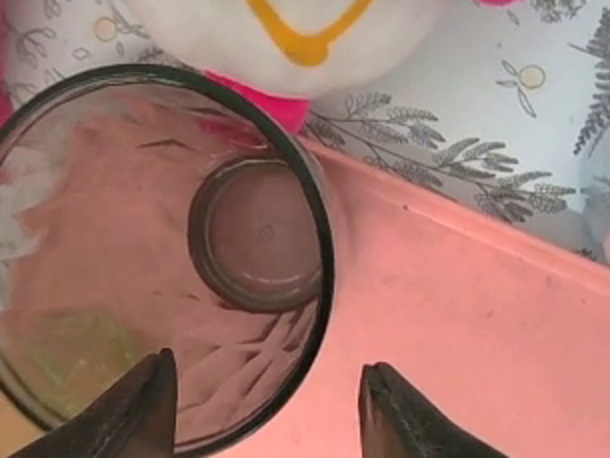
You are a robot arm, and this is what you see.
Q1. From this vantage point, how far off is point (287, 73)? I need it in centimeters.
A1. 24.1 centimeters

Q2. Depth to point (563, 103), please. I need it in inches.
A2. 11.0 inches

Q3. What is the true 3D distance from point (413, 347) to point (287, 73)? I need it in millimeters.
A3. 114 millimeters

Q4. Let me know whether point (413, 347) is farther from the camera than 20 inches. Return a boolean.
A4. false

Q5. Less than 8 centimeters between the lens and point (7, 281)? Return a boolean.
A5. false

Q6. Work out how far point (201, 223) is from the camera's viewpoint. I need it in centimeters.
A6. 29.8 centimeters

